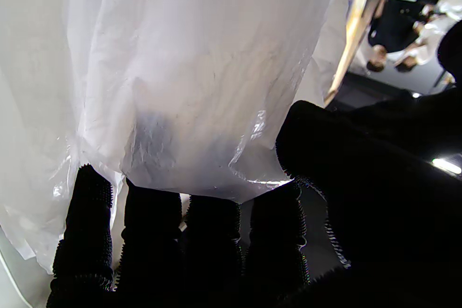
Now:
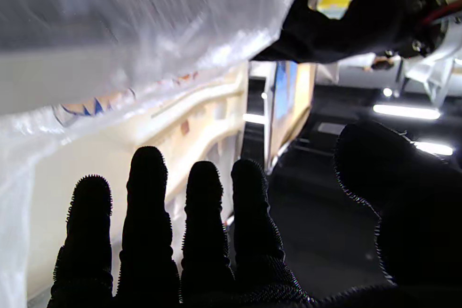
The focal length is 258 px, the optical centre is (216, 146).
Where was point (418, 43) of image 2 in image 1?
moved
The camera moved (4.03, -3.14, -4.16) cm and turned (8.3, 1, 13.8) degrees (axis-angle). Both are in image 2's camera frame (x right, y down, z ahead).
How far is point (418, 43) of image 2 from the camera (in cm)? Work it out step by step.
Same point in image 1: it moved, so can't triangulate
Depth by eye: about 25.0 cm
